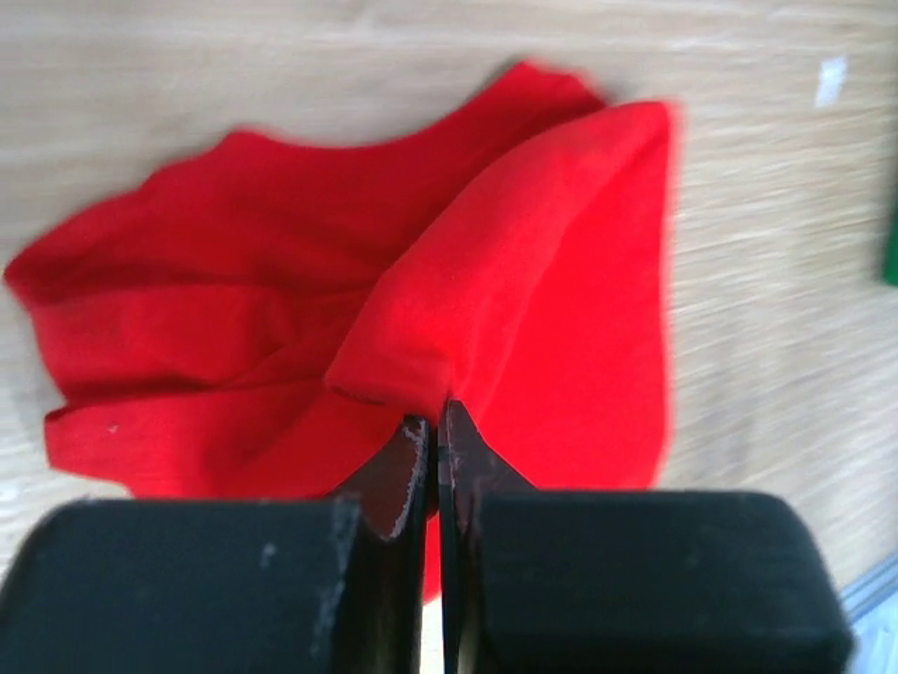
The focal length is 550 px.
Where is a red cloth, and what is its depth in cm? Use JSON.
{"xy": [244, 316], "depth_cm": 21.3}
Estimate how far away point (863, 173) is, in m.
0.393
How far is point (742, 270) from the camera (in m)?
0.358
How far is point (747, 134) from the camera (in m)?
0.324
